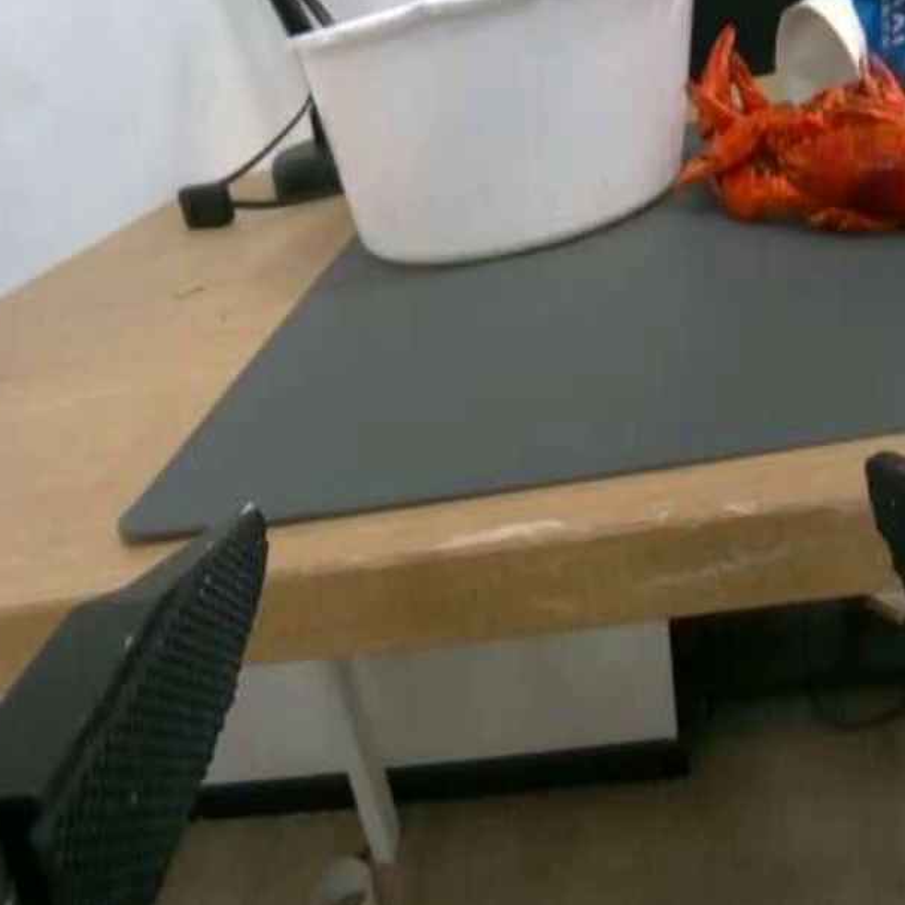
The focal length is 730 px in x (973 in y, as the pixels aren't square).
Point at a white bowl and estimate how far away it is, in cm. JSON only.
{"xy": [503, 115], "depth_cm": 31.2}
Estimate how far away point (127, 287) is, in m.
0.47
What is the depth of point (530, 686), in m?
1.05
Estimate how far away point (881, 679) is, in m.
1.09
